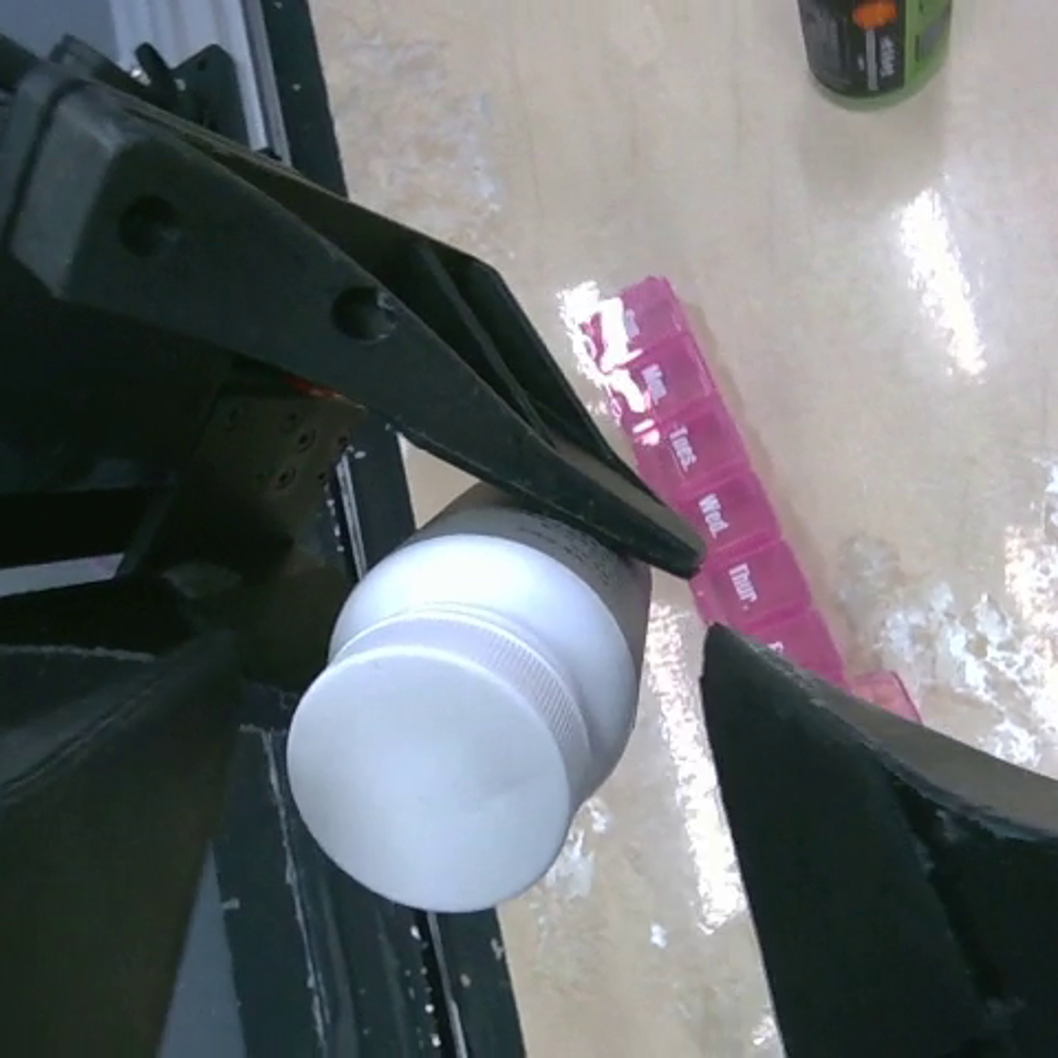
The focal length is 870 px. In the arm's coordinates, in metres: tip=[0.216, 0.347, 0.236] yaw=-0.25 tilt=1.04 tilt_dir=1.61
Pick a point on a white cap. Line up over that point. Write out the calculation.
White cap: pixel (437, 743)
Going straight down, the gripper lands at: (467, 646)
Error right in the image ~ 0.013 m (measured parallel to the ground, though from here the point appears left of the landing spot)
Error up in the image ~ -0.011 m
Image right, in the arm's axes = (cos(yaw), sin(yaw)) = (cos(-0.25), sin(-0.25)) = (0.969, -0.247)
Image up, in the arm's axes = (-sin(yaw), cos(yaw)) = (0.247, 0.969)
Move = error right * image right + error up * image up = 0.013 * (0.969, -0.247) + (-0.011) * (0.247, 0.969) = (0.010, -0.014) m
New position = tip + move = (0.216, 0.347) + (0.010, -0.014) = (0.226, 0.333) m
Distance to move = sqrt(0.010**2 + (-0.014)**2) = 0.017 m
Lined up to begin with (within 0.02 m)? 0.017 < 0.02, so yes
